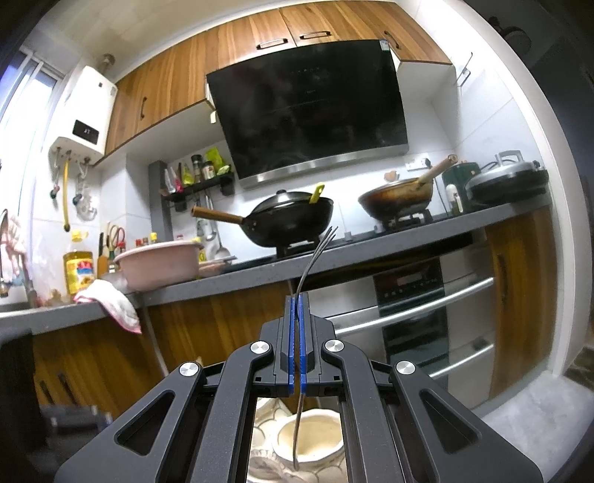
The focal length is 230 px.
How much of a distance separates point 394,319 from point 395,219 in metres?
0.422

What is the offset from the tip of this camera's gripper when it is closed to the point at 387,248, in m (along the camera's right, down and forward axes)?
(0.208, -0.029, 0.374)

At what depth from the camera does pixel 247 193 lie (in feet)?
3.835

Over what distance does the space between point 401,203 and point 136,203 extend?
1.276 meters

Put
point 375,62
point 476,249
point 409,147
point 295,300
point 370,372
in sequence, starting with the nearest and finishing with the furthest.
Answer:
point 370,372
point 295,300
point 476,249
point 375,62
point 409,147

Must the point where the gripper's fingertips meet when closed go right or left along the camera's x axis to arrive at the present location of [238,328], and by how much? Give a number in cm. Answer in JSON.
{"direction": "left", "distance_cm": 15.6}

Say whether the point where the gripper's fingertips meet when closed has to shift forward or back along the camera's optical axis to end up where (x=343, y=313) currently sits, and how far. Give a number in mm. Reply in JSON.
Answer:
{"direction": "forward", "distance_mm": 407}

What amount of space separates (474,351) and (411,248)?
1.331ft

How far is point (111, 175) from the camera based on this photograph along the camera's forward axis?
0.938m

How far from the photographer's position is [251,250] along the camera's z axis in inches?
45.57

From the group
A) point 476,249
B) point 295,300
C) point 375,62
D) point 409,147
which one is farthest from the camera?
point 409,147

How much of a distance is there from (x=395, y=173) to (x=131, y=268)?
0.988 m

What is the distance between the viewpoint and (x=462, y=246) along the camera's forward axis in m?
0.538

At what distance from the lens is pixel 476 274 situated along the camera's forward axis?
0.498 metres

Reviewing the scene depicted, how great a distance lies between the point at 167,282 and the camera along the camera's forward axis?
563 millimetres

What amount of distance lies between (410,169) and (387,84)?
463mm

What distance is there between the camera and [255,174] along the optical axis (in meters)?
1.089

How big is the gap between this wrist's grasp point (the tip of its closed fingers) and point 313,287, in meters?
0.443

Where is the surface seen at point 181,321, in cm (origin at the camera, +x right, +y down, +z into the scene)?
(-33.8, 22.0, 57.8)

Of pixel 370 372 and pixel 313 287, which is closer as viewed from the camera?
pixel 370 372

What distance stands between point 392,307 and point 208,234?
0.951m

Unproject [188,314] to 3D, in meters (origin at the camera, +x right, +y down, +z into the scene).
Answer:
(-0.308, 0.194, 0.575)

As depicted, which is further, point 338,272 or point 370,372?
point 338,272

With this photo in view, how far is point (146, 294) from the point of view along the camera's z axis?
0.564m

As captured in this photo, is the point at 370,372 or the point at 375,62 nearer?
the point at 370,372

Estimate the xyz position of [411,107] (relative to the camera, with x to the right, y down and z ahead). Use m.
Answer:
(0.700, -0.846, 1.088)

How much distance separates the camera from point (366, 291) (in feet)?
1.744
